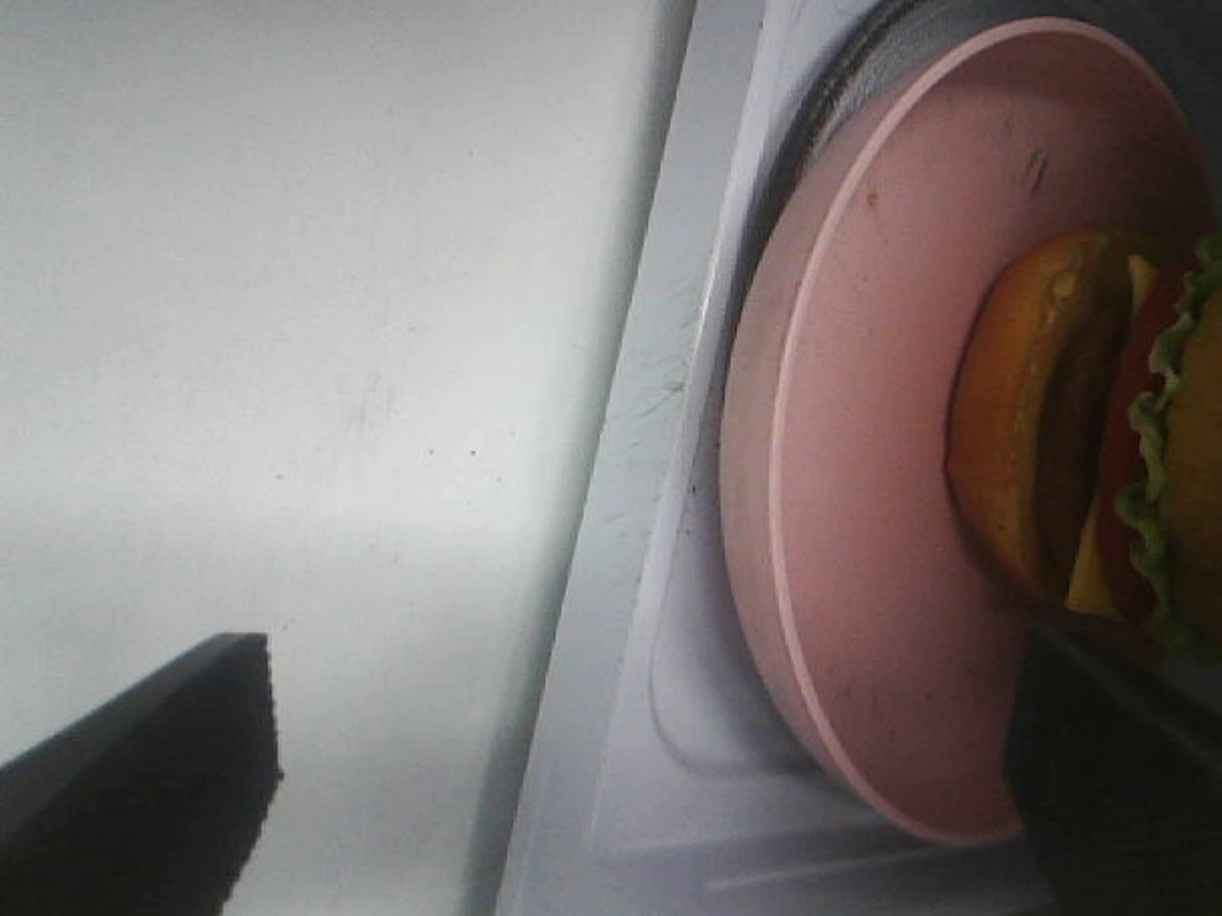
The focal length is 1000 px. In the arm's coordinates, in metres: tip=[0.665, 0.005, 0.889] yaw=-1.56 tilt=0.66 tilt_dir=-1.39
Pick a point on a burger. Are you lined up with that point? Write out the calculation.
Burger: at (1128, 455)
Going straight down, the gripper lands at: (261, 457)
Error right in the picture ~ 0.168 m
Error up in the picture ~ -0.003 m
Picture right, in the arm's axes = (cos(yaw), sin(yaw)) = (cos(-1.56), sin(-1.56)) = (0.011, -1.000)
Picture up, in the arm's axes = (-sin(yaw), cos(yaw)) = (1.000, 0.011)
Move = error right * picture right + error up * picture up = 0.168 * (0.011, -1.000) + (-0.003) * (1.000, 0.011) = (-0.001, -0.168) m
New position = tip + move = (0.665, 0.005) + (-0.001, -0.168) = (0.664, -0.163) m
Distance to move = sqrt((-0.001)**2 + (-0.168)**2) = 0.168 m
Lined up (within 0.02 m)? 0.168 >= 0.02, so no
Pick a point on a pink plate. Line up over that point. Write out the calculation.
Pink plate: at (864, 401)
Going straight down, the gripper lands at: (261, 457)
Error right in the picture ~ 0.143 m
Error up in the picture ~ 0.003 m
Picture right, in the arm's axes = (cos(yaw), sin(yaw)) = (cos(-1.56), sin(-1.56)) = (0.011, -1.000)
Picture up, in the arm's axes = (-sin(yaw), cos(yaw)) = (1.000, 0.011)
Move = error right * picture right + error up * picture up = 0.143 * (0.011, -1.000) + 0.003 * (1.000, 0.011) = (0.005, -0.143) m
New position = tip + move = (0.665, 0.005) + (0.005, -0.143) = (0.670, -0.138) m
Distance to move = sqrt(0.005**2 + (-0.143)**2) = 0.143 m
Already lined up (within 0.02 m)? 0.143 >= 0.02, so no
